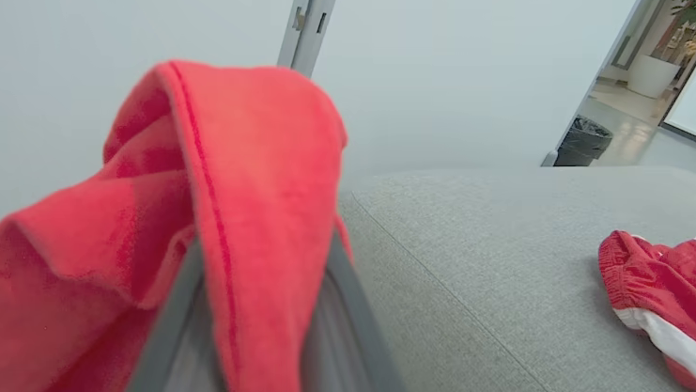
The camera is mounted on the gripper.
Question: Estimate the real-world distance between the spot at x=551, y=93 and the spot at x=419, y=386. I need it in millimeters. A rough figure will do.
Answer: About 1054 millimeters.

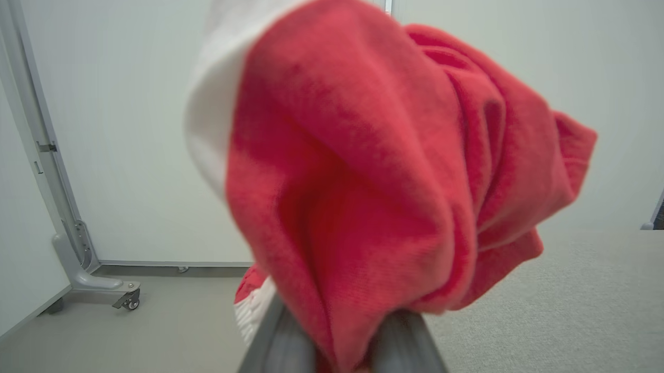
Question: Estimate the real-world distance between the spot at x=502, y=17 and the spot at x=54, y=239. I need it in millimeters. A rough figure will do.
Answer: About 1401 millimeters.

